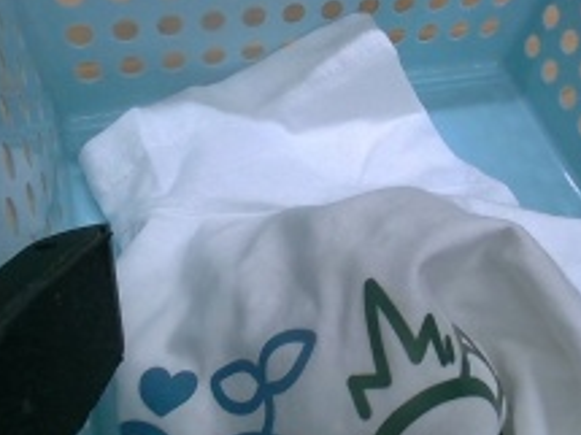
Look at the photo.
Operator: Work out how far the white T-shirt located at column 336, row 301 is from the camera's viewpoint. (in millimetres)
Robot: 121 millimetres from the camera.
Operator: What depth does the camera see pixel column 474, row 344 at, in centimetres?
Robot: Somewhere near 12.9 centimetres.
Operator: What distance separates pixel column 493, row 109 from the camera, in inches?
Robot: 9.9 inches.
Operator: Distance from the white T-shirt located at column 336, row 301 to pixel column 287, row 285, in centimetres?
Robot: About 1.6 centimetres, straight-line.
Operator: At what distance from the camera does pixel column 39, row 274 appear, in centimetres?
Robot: About 7.8 centimetres.
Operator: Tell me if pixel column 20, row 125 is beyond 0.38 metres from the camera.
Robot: No.
